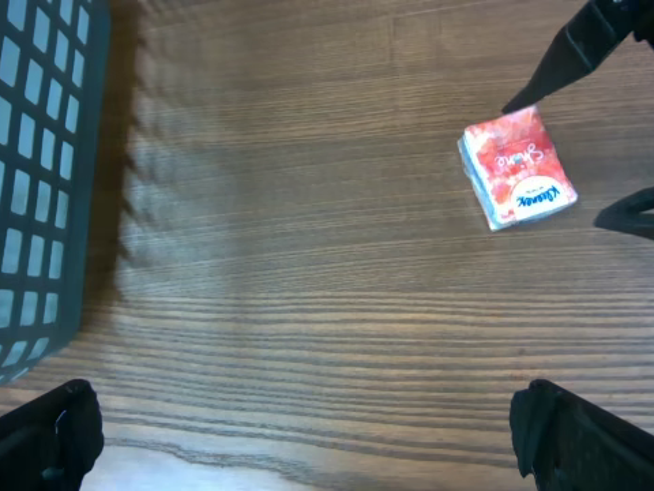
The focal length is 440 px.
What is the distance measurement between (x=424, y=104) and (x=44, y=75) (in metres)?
0.270

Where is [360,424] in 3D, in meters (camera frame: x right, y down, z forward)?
(0.024, 0.128, 0.316)

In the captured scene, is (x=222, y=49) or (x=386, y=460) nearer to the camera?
(x=386, y=460)

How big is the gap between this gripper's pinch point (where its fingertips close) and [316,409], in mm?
241

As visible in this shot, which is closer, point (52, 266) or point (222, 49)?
point (52, 266)

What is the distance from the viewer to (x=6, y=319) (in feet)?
0.837

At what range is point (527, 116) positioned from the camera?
30.9 cm

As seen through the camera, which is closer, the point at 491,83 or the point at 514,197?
the point at 514,197

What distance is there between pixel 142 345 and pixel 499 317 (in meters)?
0.269

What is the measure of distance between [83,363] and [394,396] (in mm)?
243

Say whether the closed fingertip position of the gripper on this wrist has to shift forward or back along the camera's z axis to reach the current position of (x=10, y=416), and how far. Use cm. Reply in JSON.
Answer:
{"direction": "back", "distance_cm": 2.3}

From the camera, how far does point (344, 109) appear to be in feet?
1.159

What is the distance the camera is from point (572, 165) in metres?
0.327

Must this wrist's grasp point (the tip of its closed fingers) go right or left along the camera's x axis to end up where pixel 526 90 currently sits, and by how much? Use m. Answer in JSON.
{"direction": "right", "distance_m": 0.105}

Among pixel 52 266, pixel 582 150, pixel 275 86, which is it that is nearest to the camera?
pixel 52 266

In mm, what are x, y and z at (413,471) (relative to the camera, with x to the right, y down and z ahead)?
(60, 157, 308)

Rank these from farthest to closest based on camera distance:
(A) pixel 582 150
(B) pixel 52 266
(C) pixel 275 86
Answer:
1. (C) pixel 275 86
2. (A) pixel 582 150
3. (B) pixel 52 266

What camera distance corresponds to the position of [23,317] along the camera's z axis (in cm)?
27.0

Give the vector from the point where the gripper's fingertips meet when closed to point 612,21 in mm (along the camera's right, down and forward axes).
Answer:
(117, -122, 81)

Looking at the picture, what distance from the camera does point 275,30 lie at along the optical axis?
1.217ft

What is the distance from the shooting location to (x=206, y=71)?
0.372 m

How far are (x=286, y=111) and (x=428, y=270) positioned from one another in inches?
6.66

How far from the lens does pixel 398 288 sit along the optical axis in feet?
1.074

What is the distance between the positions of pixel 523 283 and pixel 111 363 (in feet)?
1.043

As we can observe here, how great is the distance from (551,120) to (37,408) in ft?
1.181

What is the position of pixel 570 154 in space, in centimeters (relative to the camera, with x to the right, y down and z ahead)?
(17.9, -6.7, 32.9)

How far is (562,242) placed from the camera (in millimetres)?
320
